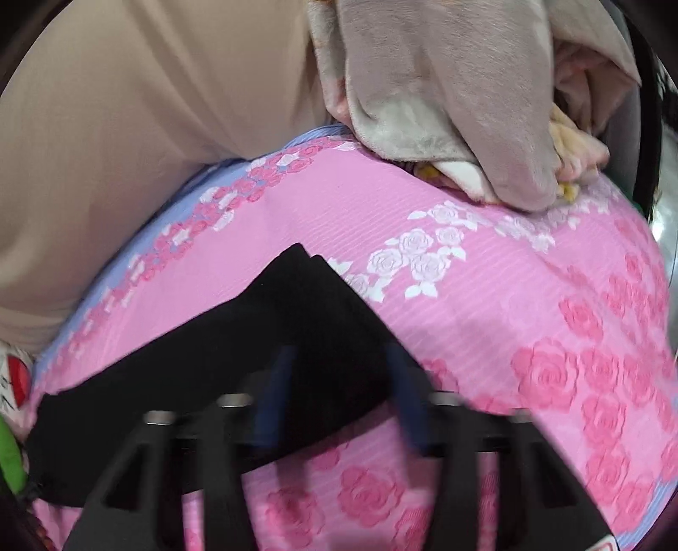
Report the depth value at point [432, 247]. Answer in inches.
6.7
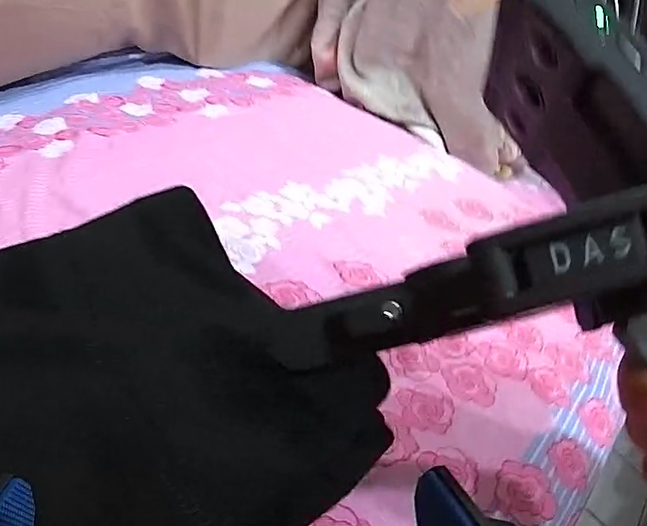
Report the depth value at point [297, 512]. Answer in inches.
6.9
